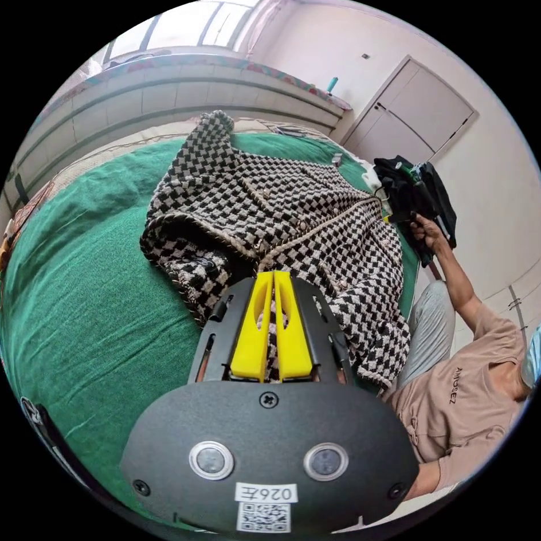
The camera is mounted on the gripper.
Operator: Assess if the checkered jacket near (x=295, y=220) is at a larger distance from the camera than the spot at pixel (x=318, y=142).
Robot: nope
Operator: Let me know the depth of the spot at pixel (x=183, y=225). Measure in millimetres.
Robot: approximately 211 mm
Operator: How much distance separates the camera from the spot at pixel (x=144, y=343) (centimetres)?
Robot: approximately 15.2 cm
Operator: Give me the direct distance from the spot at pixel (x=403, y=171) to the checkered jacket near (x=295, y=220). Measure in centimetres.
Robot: approximately 64.9 cm
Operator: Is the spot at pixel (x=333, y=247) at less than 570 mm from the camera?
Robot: yep
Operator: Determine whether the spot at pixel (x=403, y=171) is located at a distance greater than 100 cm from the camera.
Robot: nope
